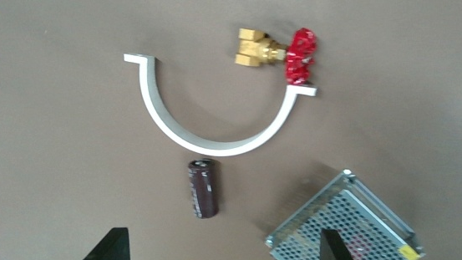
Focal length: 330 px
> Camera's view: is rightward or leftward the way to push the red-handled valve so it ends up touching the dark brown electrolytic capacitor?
leftward
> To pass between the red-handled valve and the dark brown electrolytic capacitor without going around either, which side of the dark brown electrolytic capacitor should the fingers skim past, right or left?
right
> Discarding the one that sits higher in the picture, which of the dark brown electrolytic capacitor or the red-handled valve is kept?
the dark brown electrolytic capacitor
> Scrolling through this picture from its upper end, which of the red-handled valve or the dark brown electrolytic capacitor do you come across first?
the red-handled valve
